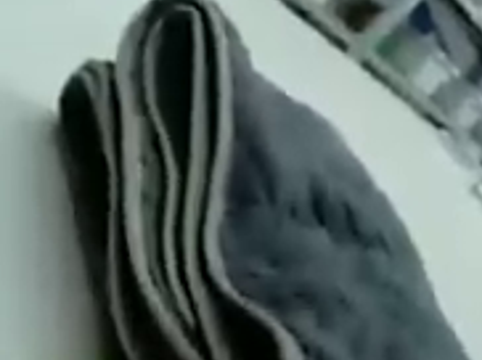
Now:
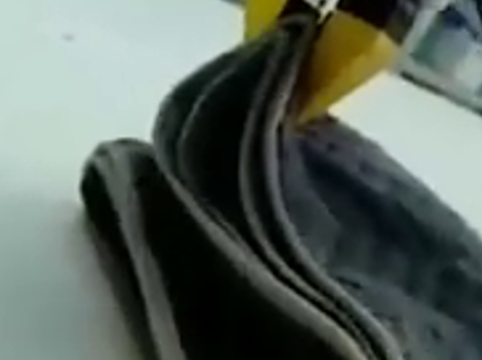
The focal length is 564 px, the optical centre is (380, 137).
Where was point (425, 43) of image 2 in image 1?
[389, 39]
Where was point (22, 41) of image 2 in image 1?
out of view
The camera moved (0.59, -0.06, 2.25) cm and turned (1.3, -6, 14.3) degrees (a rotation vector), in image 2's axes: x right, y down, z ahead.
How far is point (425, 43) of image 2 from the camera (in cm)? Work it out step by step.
In image 1: (389, 39)
Lens distortion: small
Without the rotation = (389, 39) rotated by (-1.3, 6, -14.3) degrees = (425, 45)
Parallax in y = 45 - 43 = 2 px, too small to triangulate
Estimated depth ≈ 337.2 cm
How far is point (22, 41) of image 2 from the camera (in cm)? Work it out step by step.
In image 1: out of view, so can't triangulate
Estimated depth ≈ 33.1 cm
